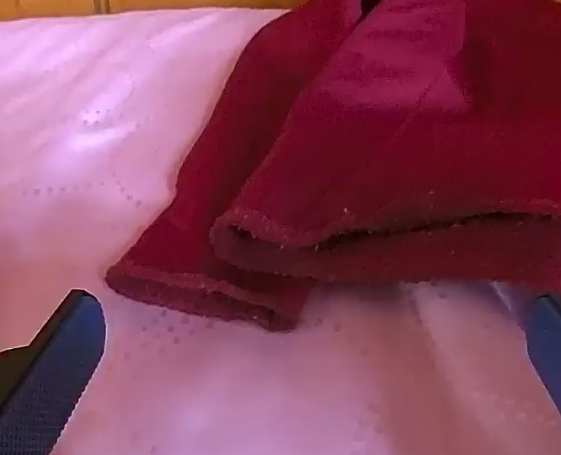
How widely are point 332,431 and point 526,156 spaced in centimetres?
15.4

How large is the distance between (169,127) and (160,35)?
16.4 cm

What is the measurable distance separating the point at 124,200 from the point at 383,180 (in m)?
0.146

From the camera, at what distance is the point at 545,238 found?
192mm

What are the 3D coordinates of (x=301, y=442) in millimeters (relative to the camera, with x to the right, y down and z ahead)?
(7, 79, 179)

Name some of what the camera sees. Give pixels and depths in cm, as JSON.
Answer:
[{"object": "dark red garment", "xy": [486, 156], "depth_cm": 23.3}]

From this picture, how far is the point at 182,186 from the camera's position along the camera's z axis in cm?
28.3

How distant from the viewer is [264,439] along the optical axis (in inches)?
7.13

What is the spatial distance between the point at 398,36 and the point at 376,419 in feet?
0.768

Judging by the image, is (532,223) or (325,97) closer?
(532,223)

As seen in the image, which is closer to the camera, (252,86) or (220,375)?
(220,375)

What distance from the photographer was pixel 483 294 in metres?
0.217

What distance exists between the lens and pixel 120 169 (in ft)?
1.010

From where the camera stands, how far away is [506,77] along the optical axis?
30.0 centimetres

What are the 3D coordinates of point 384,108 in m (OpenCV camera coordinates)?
(0.057, -0.066, 0.278)

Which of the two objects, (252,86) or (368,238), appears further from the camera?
(252,86)

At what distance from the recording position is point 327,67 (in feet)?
0.960

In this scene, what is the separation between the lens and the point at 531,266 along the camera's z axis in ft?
0.624
